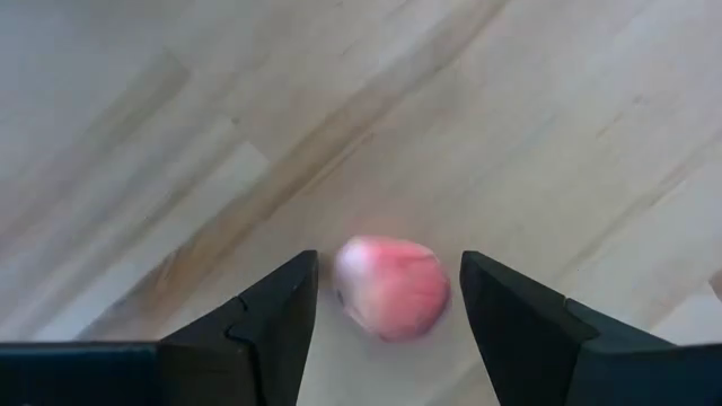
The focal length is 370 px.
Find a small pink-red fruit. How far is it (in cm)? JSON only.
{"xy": [392, 287], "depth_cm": 9.6}
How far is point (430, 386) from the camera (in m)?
0.121
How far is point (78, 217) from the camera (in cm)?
9.6
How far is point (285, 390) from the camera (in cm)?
7.5
